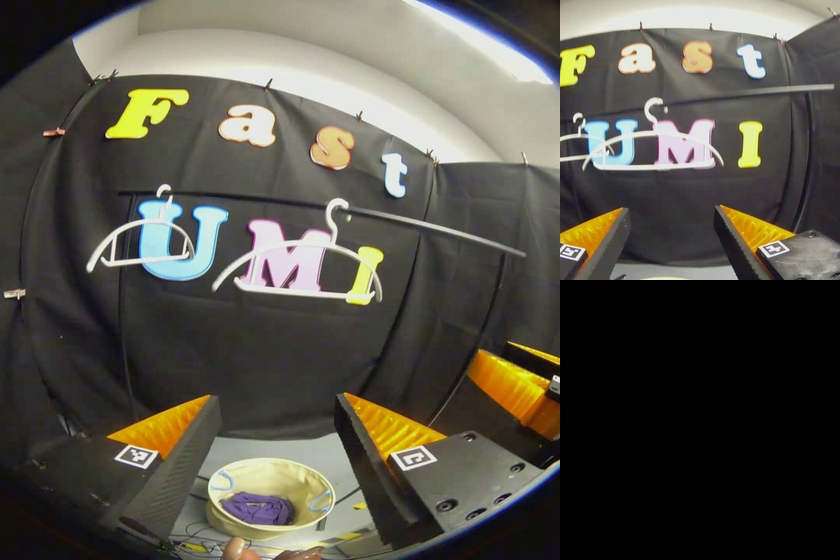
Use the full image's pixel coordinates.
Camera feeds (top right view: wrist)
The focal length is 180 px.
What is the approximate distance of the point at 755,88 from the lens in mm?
1064

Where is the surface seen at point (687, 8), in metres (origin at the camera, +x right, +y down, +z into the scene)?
(-0.050, -1.476, 1.279)

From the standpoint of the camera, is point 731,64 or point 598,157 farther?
point 731,64

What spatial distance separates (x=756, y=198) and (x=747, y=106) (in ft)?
2.141

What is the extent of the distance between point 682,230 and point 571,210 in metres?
0.745

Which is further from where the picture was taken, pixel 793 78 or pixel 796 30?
pixel 796 30

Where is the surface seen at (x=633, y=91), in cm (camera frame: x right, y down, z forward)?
(-38.1, -32.4, 92.8)

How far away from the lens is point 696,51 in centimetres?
100.4

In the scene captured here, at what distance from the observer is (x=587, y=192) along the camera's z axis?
33.89 inches

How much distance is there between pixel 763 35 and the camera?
3.870ft

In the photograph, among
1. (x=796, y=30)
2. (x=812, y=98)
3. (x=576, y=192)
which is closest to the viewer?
(x=576, y=192)

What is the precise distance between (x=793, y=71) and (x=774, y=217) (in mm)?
1221

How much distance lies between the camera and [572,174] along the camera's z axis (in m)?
0.837

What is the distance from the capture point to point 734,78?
1042mm

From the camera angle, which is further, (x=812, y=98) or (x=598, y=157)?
(x=812, y=98)

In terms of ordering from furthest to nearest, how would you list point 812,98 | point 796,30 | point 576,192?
point 796,30 → point 812,98 → point 576,192

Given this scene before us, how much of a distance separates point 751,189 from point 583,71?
4.478 feet

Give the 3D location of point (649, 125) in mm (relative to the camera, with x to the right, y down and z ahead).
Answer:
(-275, -92, 935)

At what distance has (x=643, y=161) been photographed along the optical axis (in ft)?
3.031

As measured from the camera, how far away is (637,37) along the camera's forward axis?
93.6 cm

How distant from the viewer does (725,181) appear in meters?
1.001

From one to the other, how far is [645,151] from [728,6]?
1913mm

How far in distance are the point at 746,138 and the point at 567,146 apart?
108.6cm
